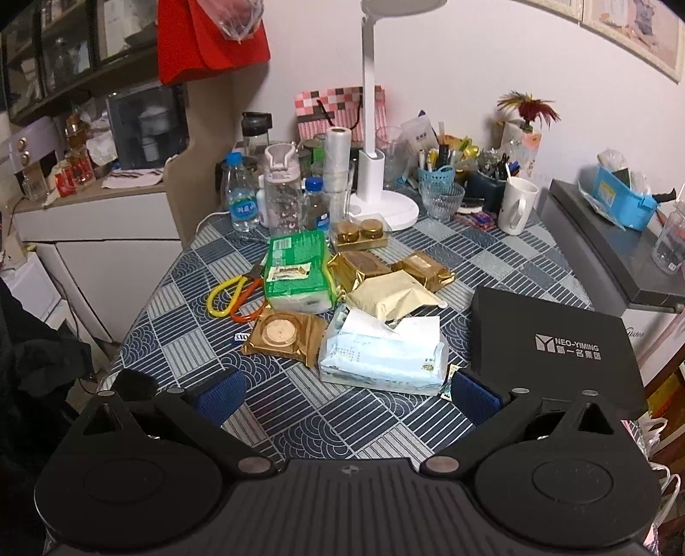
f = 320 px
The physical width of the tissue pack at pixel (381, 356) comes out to 3.3 inches.
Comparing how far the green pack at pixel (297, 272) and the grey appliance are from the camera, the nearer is the green pack.
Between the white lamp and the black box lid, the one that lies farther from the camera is the white lamp.
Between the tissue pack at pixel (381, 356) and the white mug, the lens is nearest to the tissue pack.
